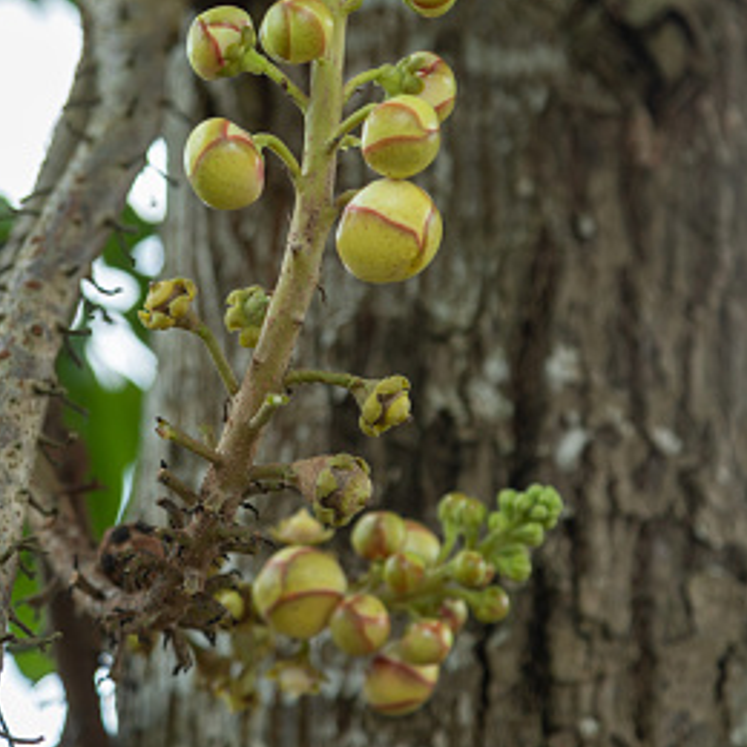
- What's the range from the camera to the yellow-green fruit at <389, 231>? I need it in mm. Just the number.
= 596
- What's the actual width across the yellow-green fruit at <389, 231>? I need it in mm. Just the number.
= 26
